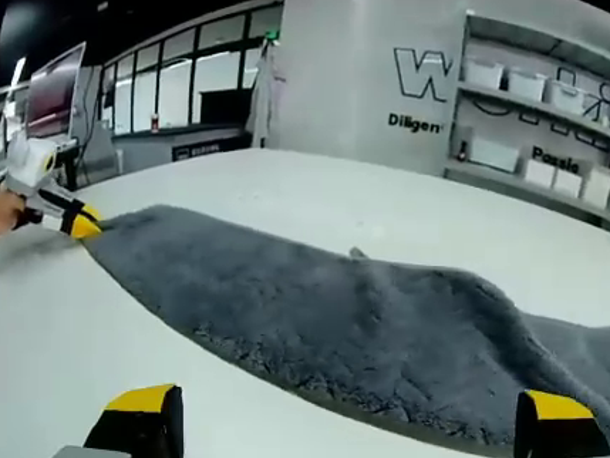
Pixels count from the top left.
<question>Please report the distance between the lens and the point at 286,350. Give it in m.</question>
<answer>About 0.196 metres.</answer>
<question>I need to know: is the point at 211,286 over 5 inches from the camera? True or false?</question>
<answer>True.</answer>
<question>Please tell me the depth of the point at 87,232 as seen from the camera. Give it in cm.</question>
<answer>About 35.2 centimetres.</answer>
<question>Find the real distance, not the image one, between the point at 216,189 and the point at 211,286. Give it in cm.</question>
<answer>About 36.9 centimetres.</answer>
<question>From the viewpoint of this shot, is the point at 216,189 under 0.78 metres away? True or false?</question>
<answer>True.</answer>
